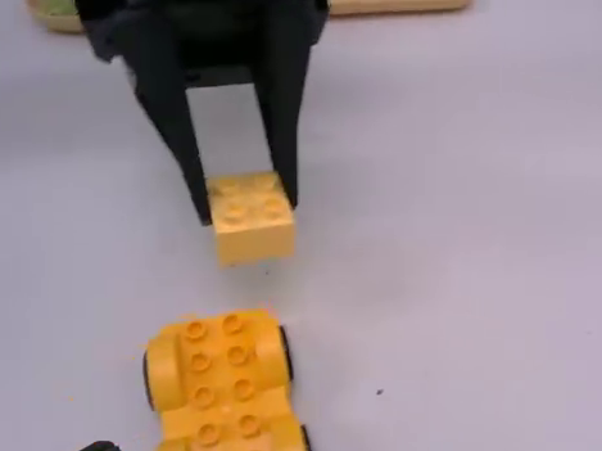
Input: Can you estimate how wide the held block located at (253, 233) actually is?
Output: It's about 3.2 cm across.
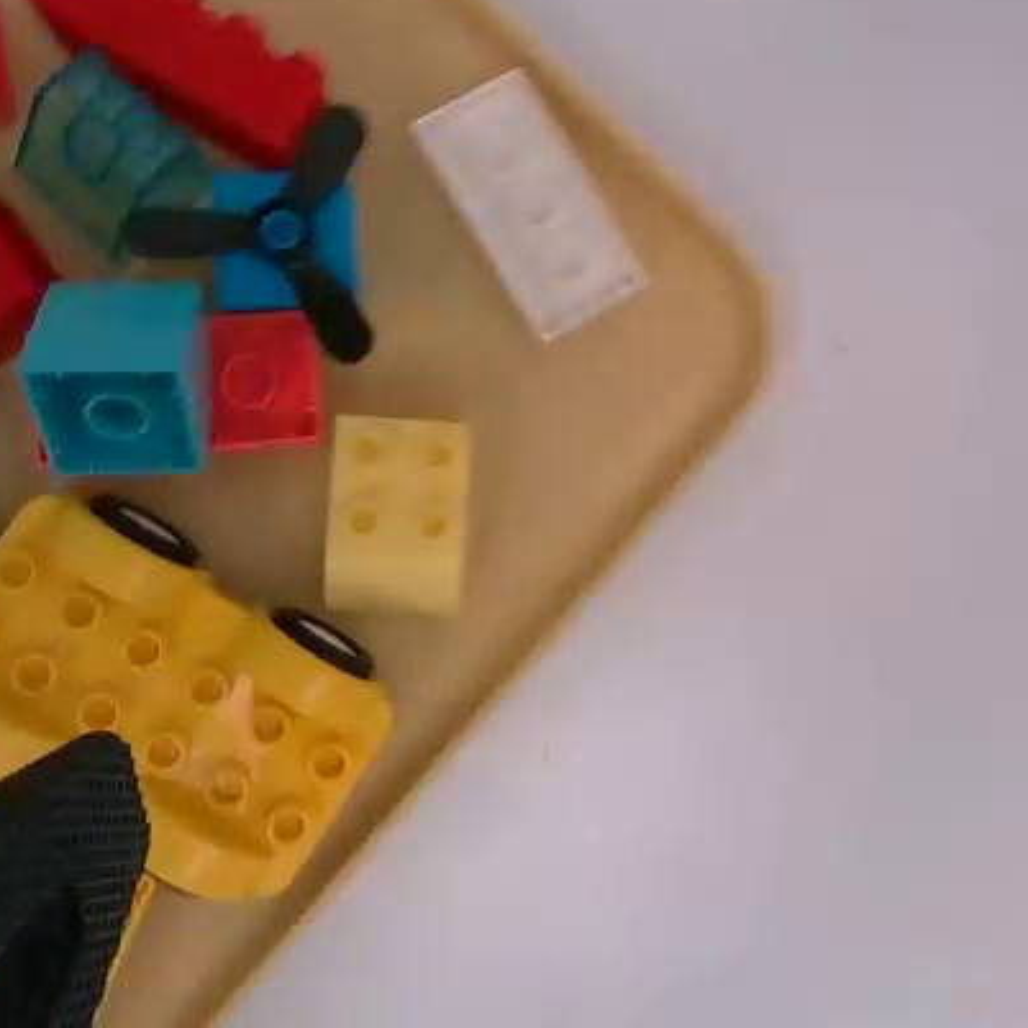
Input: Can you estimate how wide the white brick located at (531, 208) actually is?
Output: It's about 3.3 cm across.
